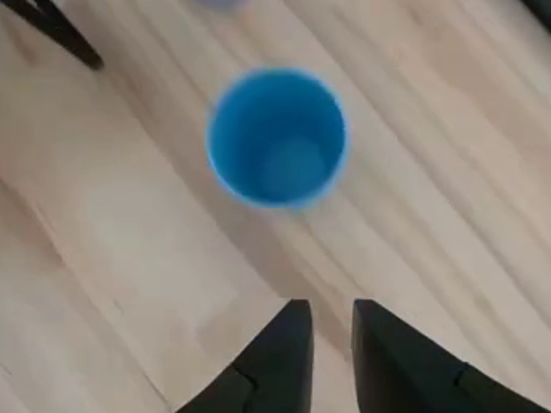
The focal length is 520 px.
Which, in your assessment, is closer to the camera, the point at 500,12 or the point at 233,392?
the point at 233,392

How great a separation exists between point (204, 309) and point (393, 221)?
0.502 ft

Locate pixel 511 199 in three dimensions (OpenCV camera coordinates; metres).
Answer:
(0.170, -0.005, 0.371)

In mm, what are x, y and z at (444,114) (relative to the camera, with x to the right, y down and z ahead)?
(124, -67, 382)

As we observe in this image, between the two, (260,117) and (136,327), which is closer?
(260,117)

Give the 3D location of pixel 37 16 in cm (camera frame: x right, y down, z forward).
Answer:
(-14.3, -11.4, 32.2)

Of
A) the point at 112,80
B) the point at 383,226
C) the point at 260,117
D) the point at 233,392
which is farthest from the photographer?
the point at 112,80

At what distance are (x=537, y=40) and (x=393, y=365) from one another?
1.232 feet

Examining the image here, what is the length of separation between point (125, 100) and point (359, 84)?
0.178 metres

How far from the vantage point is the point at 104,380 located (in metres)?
0.389

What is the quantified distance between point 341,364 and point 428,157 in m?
0.163

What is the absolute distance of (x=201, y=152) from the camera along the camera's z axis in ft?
1.304

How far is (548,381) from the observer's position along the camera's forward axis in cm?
35.6

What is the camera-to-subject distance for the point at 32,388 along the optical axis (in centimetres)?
39.4

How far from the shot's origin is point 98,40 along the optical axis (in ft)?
1.361

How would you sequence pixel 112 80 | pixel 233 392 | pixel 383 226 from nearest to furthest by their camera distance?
pixel 233 392 < pixel 383 226 < pixel 112 80

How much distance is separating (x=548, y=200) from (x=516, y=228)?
3.0 centimetres

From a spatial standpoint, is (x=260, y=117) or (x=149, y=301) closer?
(x=260, y=117)

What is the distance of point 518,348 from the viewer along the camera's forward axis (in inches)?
14.20

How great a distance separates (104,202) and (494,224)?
0.948 feet

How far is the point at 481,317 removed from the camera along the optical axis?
0.365m

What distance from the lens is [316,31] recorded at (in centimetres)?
39.7

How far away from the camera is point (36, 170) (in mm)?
410
